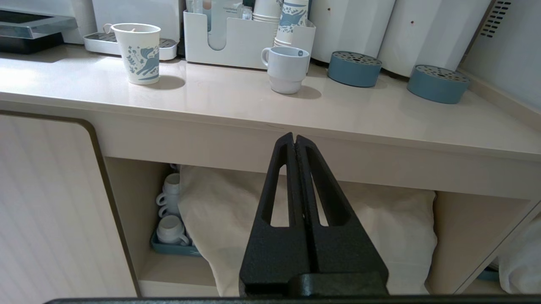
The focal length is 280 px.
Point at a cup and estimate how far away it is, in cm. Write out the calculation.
Pixel: (288, 60)
Endpoints: (267, 70), (307, 70)
Span in the image = 307 - 267 = 40 px
Actual span ≈ 7.3 cm
Depth = focal length × actual span / span in the image = 280 × 7.3 / 40 = 51.1 cm
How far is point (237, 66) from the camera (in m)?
0.62
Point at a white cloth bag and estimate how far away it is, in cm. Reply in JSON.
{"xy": [220, 192], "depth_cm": 72.4}
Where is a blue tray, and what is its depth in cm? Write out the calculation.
Pixel: (164, 248)
Endpoints: (151, 239), (194, 256)
Span in the image = √((194 - 151)² + (256 - 239)²) = 46 px
Actual span ≈ 12.5 cm
Depth = focal length × actual span / span in the image = 280 × 12.5 / 46 = 76.1 cm
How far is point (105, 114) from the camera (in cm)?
42.8
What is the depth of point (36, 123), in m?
0.42
